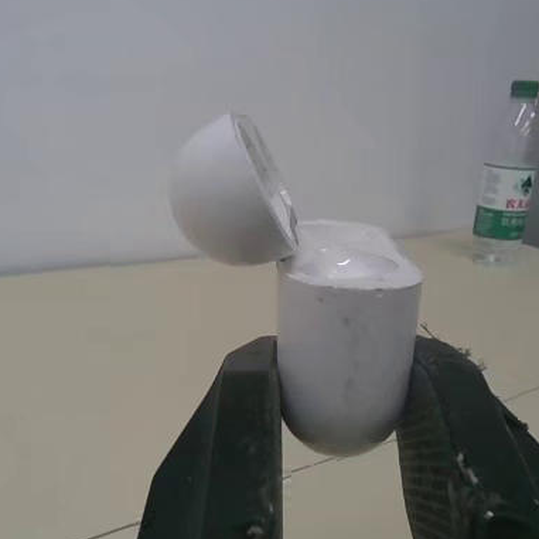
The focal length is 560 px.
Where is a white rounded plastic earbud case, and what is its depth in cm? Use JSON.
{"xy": [350, 289], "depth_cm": 7.3}
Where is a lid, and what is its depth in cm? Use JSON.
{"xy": [232, 211], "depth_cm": 7.0}
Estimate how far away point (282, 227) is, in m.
0.074
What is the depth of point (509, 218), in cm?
69.1
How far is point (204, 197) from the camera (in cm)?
7.0
